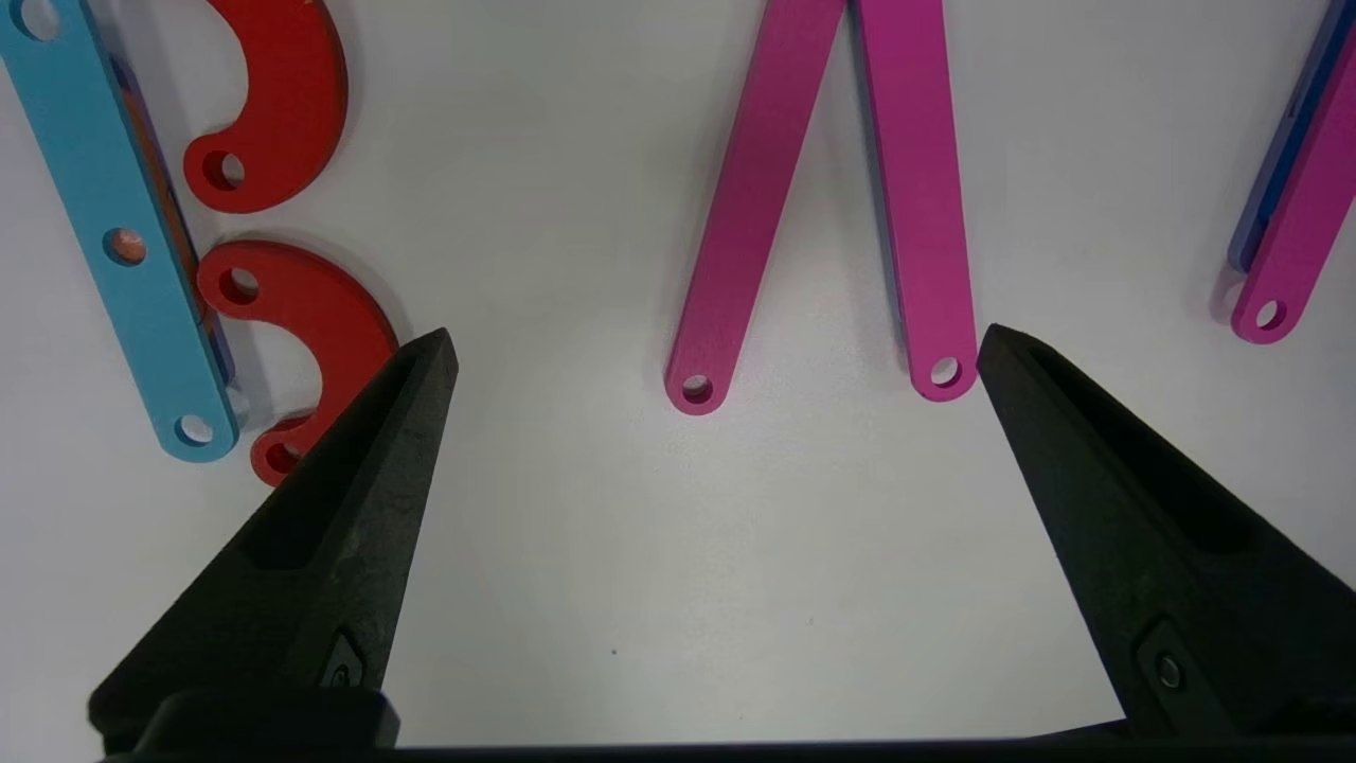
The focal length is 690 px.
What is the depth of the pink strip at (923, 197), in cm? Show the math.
Physical size ≈ 2.1 cm
Opposite edges: (884, 202), (960, 194)
Size in pixels = √((960 − 884)² + (202 − 194)²) = 76 px
Distance from the camera = focal length × physical size ÷ size in pixels = 690 × 2.1 ÷ 76 = 19.1 cm
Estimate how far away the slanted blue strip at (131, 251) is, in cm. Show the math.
Physical size ≈ 10.6 cm
Opposite edges: (48, 41), (213, 459)
Size in pixels = √((213 − 48)² + (459 − 41)²) = 449 px
Distance from the camera = focal length × physical size ÷ size in pixels = 690 × 10.6 ÷ 449 = 16.3 cm
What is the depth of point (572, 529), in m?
0.221
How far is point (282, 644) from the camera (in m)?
0.066
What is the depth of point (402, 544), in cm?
9.6
